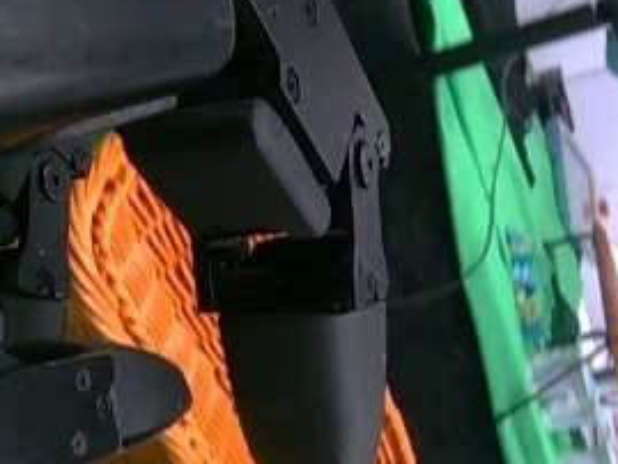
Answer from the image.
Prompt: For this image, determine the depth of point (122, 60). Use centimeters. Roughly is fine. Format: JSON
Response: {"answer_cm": 8}

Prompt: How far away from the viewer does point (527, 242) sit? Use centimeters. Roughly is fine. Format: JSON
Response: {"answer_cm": 108}

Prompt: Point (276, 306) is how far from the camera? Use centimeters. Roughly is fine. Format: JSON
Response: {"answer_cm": 14}

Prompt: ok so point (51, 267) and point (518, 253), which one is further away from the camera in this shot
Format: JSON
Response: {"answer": "point (518, 253)"}

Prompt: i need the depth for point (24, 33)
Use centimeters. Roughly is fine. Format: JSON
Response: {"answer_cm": 7}

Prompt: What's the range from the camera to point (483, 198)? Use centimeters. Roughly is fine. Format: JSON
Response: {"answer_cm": 93}

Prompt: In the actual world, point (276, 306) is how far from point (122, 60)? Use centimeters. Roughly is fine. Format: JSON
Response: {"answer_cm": 6}

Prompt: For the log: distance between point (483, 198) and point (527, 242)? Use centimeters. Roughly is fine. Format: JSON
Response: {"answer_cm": 18}

